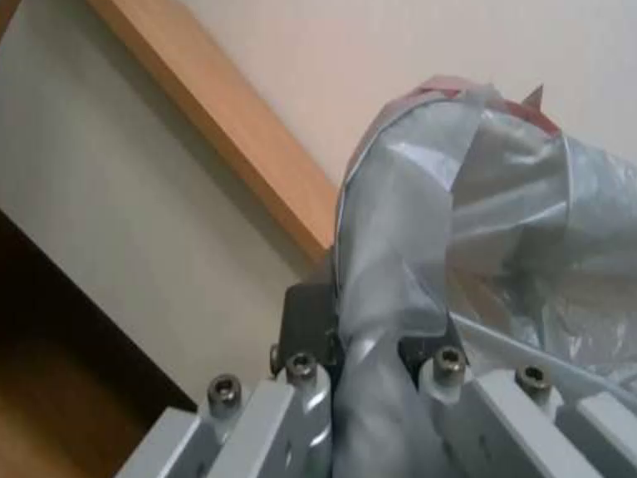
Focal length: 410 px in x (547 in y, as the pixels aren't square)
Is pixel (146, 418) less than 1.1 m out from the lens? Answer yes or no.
yes
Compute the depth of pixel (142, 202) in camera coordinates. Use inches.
approximately 12.8 in
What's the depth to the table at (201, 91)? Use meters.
approximately 0.314 m
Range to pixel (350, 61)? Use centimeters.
approximately 59.6 cm
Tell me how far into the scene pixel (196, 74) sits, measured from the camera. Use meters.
approximately 0.338 m
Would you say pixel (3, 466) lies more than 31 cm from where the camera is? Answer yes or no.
yes
